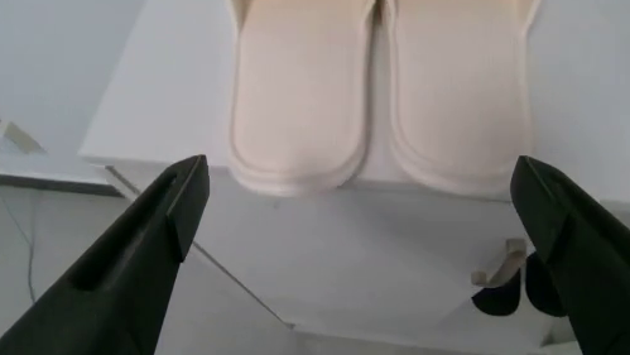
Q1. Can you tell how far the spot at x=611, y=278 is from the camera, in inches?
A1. 3.1 in.

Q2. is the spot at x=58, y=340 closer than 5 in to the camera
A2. Yes.

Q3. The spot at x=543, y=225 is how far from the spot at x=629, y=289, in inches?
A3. 1.3 in.

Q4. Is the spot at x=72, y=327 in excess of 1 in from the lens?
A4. Yes.

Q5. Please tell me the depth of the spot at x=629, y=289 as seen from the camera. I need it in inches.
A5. 2.9 in.

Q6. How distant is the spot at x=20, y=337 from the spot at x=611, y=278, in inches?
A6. 4.2 in.

